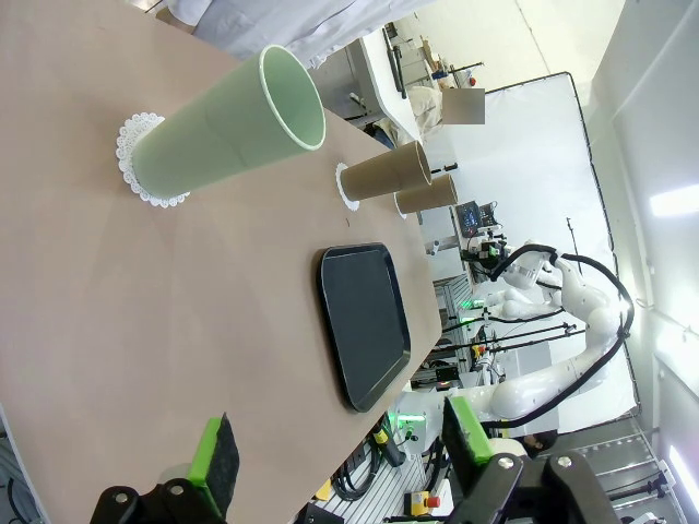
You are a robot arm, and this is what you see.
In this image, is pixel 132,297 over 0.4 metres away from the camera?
No
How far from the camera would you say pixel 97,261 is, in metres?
Approximately 0.262 metres.
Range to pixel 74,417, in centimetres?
The depth is 21.5 centimetres.
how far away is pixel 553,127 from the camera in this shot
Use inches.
It's roughly 128.4 inches from the lens.
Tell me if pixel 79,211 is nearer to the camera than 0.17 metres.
No
